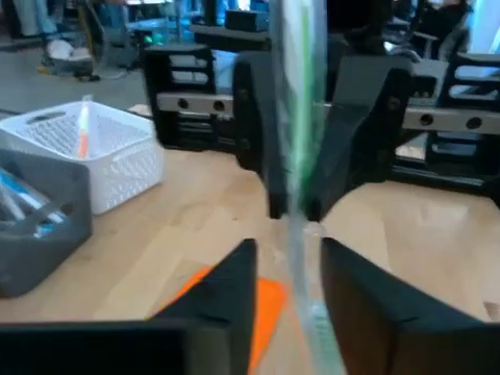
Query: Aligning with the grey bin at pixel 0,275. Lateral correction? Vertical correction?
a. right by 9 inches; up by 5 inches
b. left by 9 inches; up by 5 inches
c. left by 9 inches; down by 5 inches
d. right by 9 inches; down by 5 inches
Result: c.
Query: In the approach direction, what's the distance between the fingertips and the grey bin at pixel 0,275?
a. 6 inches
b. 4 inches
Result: a.
